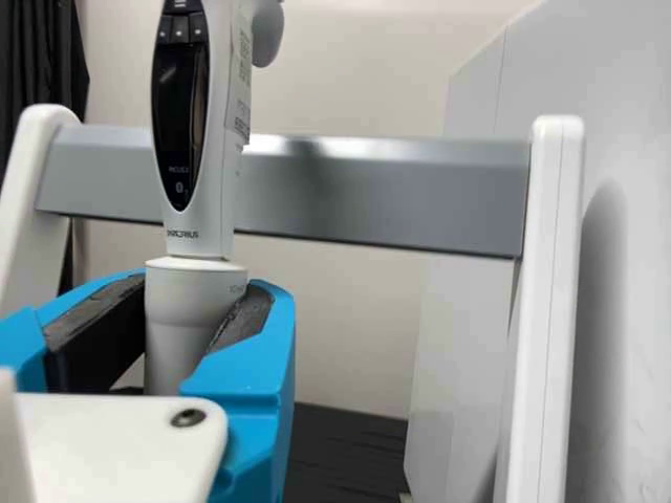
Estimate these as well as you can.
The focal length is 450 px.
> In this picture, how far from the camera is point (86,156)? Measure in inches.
9.8 in.
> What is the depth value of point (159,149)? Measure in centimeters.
11.6 cm.
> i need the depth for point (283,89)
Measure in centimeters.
88.3 cm.
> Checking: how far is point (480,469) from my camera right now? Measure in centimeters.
31.3 cm.
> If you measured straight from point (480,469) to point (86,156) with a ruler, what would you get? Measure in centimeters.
31.2 cm.
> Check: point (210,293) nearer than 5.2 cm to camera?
Nope.
